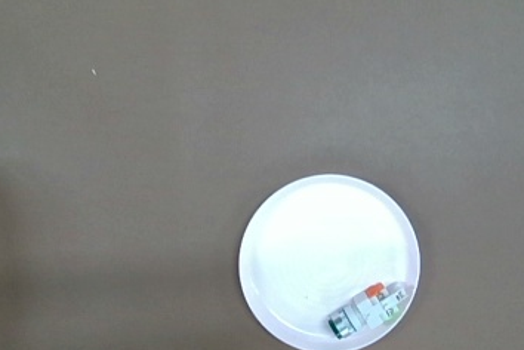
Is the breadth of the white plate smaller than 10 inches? Yes
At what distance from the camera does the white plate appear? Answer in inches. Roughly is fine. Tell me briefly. Depth: 23 inches.
